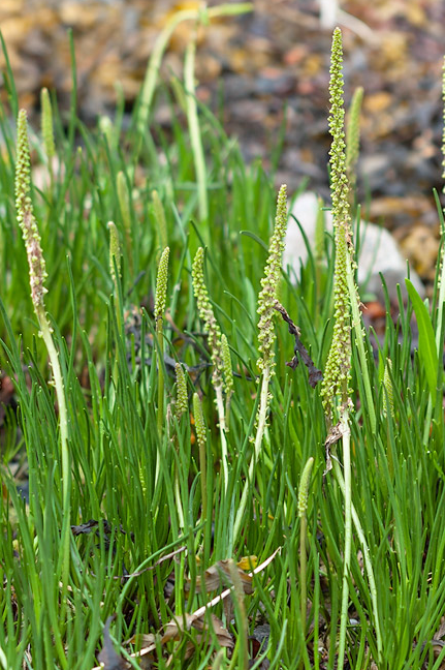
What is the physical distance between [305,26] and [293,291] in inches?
136

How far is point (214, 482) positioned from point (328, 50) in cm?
359

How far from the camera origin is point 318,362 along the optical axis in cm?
240

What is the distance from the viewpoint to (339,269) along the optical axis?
1918mm

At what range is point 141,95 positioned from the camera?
146 inches

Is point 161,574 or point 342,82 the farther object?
point 161,574

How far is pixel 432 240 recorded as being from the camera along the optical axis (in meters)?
4.22

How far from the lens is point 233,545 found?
2045 mm

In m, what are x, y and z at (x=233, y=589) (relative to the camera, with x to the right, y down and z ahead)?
(0.02, 0.47, 1.77)

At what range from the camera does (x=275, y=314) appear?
2.44m

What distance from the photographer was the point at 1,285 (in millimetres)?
3061

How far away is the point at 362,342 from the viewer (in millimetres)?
2119

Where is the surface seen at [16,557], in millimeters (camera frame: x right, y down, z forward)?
(-469, 506, 2184)

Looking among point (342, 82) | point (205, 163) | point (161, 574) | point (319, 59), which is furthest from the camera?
point (319, 59)

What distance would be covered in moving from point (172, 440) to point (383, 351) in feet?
1.75

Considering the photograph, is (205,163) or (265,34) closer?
(205,163)

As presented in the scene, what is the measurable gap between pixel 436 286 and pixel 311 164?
2.22 metres

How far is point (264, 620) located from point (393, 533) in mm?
406

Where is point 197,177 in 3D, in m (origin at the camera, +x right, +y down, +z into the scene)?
(-0.09, -0.56, 3.48)

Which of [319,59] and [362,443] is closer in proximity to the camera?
[362,443]

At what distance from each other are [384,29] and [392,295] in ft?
7.58

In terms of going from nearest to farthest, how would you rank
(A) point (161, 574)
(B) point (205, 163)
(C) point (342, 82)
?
(C) point (342, 82) < (A) point (161, 574) < (B) point (205, 163)

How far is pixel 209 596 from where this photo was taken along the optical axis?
2048mm
